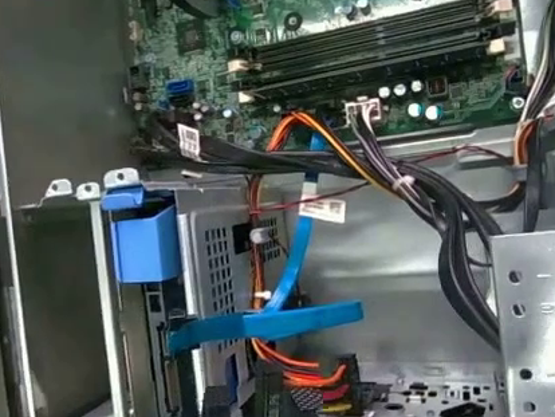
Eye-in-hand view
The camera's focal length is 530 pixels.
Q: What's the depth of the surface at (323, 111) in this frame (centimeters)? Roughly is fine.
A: 32 centimeters
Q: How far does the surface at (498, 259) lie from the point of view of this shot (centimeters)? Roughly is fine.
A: 17 centimeters
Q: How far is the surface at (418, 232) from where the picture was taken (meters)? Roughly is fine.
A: 0.34 meters
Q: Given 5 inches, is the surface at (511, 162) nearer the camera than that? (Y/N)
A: N
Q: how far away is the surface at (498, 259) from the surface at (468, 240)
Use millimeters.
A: 74 millimeters
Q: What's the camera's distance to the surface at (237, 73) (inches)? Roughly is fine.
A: 13 inches
